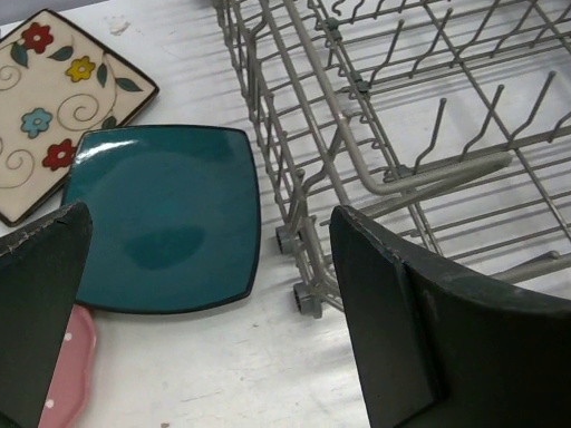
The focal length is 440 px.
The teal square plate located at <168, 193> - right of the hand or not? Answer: No.
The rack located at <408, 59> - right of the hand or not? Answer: Yes.
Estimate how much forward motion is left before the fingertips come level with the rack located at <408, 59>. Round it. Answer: 12 inches.
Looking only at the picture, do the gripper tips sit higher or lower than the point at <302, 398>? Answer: Higher.
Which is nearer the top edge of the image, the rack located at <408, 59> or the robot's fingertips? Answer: The rack located at <408, 59>.
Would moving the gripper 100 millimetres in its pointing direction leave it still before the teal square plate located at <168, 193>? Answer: Yes.
